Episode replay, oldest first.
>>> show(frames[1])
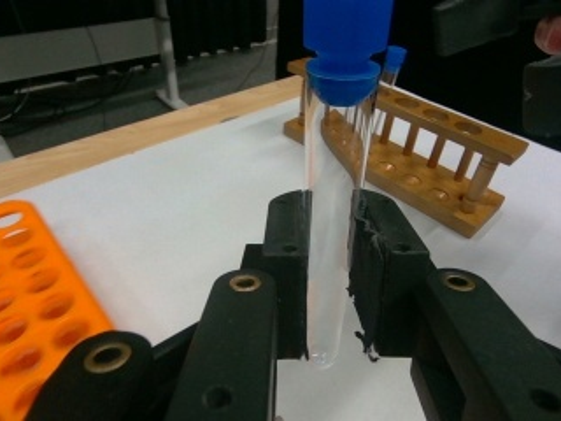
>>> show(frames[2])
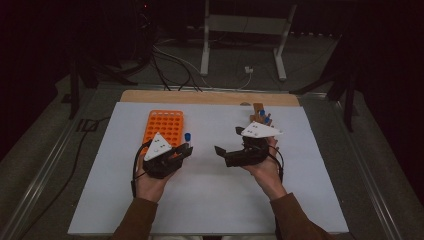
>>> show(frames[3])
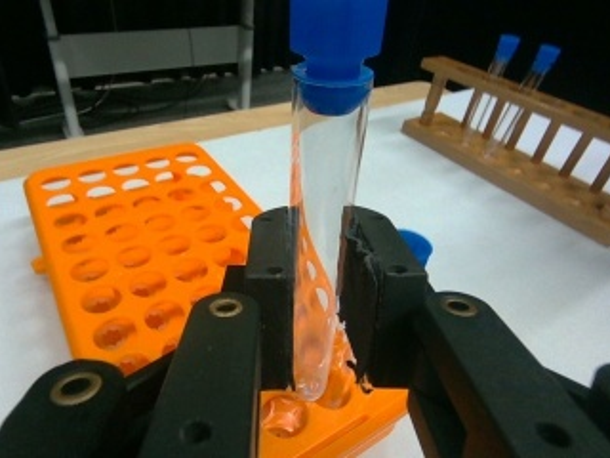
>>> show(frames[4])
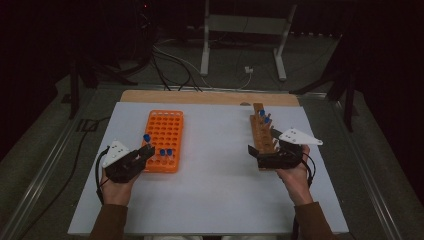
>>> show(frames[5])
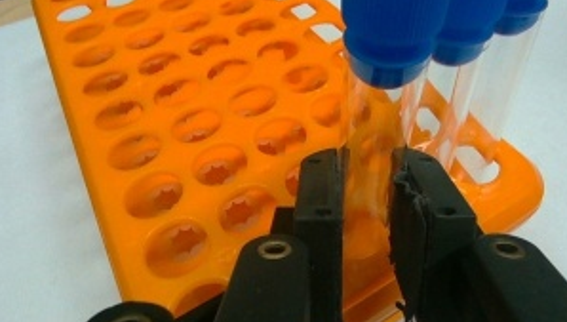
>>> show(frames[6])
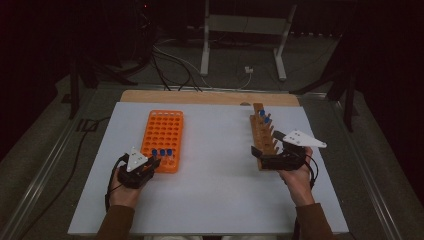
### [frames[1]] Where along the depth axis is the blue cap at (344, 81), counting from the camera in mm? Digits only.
56

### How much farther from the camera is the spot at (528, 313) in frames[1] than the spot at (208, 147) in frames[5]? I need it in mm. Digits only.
131

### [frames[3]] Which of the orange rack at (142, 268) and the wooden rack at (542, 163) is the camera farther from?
wooden rack

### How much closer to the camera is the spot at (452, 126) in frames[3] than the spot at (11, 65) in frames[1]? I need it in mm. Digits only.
915

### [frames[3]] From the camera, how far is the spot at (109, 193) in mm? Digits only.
269

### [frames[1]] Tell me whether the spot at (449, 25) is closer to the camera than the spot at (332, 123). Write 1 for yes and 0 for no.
0

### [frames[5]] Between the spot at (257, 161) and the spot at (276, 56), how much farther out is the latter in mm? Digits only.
41

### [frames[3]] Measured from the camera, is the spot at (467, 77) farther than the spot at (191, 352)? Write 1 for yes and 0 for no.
1

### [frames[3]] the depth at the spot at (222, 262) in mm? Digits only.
222

